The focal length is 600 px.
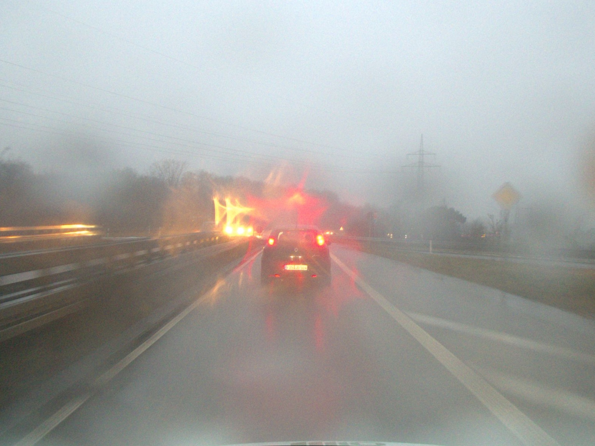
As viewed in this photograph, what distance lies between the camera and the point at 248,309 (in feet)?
41.5

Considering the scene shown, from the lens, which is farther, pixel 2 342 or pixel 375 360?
pixel 375 360

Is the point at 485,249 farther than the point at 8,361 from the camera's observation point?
Yes

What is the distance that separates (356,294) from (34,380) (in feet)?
26.9

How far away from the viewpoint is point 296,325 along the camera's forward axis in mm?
12812

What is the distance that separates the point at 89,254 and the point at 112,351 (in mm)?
2227

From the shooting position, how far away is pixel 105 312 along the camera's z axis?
29.3 feet

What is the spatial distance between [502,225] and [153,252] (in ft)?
33.2

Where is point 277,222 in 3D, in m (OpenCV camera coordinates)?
(-0.44, -0.02, 12.82)

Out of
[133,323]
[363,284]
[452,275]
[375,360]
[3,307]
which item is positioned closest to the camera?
[3,307]

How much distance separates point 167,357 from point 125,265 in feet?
16.3

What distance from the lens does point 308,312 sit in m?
12.8

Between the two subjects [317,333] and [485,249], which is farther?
[485,249]

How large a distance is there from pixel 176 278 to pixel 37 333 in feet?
19.9

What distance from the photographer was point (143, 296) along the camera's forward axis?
11.2 meters

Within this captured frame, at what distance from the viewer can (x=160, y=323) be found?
9093mm

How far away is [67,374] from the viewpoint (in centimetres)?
578

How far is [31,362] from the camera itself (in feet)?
19.4

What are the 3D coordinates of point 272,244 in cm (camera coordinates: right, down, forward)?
(-55, 44, 1309)

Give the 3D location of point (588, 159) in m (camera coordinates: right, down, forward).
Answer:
(7.10, -1.48, 14.51)

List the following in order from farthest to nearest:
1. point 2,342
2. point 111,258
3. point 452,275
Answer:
point 452,275
point 111,258
point 2,342

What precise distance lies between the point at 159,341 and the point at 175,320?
143cm

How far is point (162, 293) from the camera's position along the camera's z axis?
36.5 feet
